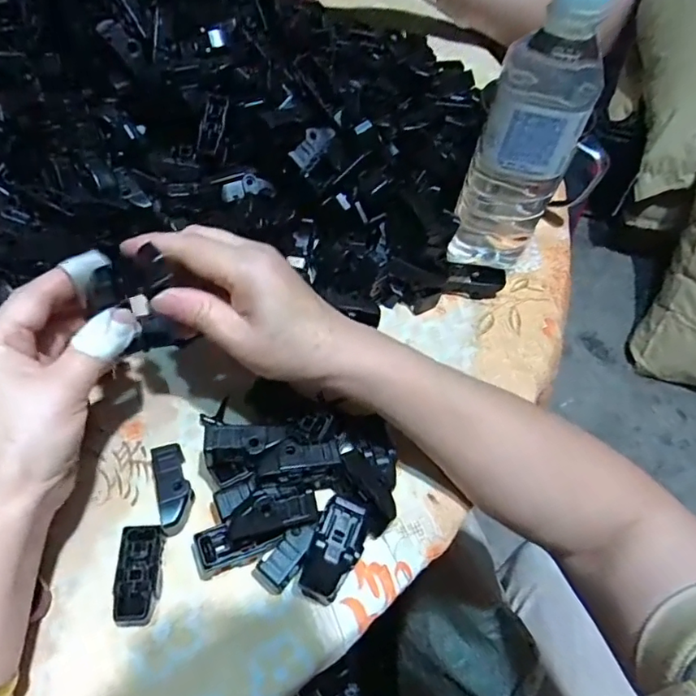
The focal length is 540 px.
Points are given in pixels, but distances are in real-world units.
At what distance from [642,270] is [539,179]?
51.56 inches

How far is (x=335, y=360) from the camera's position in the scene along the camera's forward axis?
0.283 meters

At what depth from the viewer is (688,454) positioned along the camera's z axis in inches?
52.48

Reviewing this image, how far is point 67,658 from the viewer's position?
0.276 metres

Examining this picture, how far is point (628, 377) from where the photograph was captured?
142.6 cm

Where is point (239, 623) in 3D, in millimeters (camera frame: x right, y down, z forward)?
(-59, 148, 291)

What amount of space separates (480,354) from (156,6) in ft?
1.208

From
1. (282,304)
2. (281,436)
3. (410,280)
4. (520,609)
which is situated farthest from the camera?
(520,609)

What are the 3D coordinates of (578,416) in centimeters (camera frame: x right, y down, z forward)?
(56.9, 16.8, 136.6)

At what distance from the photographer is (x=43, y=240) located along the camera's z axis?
0.370 meters

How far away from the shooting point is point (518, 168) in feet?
1.221

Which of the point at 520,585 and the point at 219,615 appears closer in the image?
the point at 219,615

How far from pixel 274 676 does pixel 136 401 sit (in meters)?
0.190

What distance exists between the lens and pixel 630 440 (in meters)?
1.326

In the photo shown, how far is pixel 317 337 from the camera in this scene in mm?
280

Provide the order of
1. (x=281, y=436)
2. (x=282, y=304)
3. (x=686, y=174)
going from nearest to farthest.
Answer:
(x=282, y=304) < (x=281, y=436) < (x=686, y=174)

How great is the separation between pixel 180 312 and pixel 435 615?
48.3 centimetres

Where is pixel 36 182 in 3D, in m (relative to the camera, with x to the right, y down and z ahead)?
(-0.227, -0.121, 0.385)

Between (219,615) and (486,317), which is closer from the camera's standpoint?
(219,615)

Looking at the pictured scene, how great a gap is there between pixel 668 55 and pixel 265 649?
1716mm

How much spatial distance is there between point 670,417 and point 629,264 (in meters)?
0.440

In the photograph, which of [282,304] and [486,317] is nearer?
[282,304]

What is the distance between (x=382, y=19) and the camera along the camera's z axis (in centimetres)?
67.1
